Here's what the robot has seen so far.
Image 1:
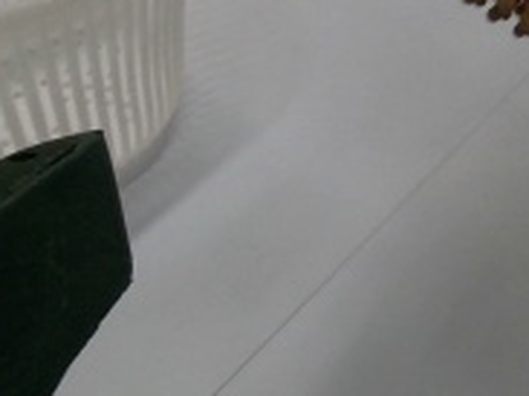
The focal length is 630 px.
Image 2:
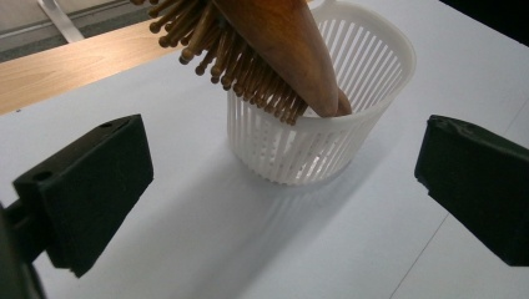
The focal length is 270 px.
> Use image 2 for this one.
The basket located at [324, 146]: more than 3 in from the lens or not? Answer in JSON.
{"answer": true}
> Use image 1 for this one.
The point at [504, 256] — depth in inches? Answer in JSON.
{"answer_in": 10}
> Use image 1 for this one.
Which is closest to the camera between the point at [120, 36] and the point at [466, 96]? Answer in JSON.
{"answer": "point at [120, 36]"}
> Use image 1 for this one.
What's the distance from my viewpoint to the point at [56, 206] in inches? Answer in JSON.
{"answer_in": 3}
